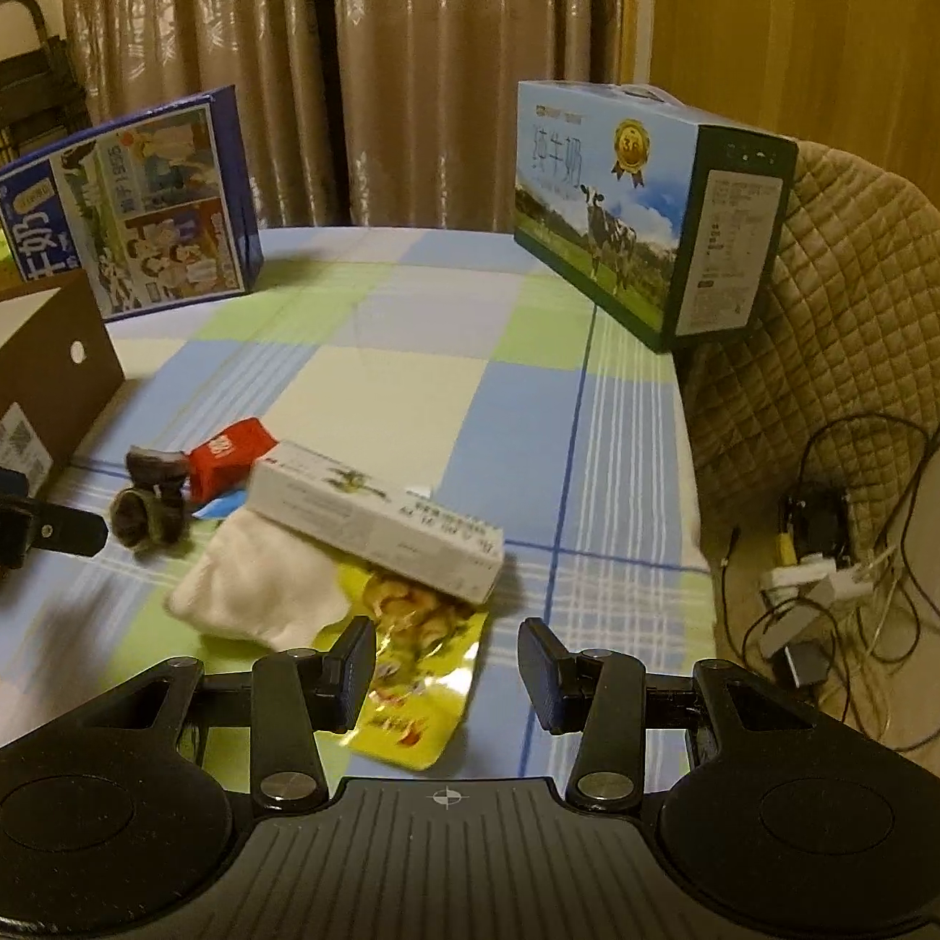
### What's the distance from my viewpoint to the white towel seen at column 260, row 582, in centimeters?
24 cm

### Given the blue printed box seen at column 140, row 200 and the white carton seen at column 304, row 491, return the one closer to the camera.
the white carton

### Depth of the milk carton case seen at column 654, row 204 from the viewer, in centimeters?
35 cm

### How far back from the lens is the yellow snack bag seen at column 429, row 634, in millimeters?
252 mm

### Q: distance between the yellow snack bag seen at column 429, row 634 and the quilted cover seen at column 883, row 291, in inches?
25 in

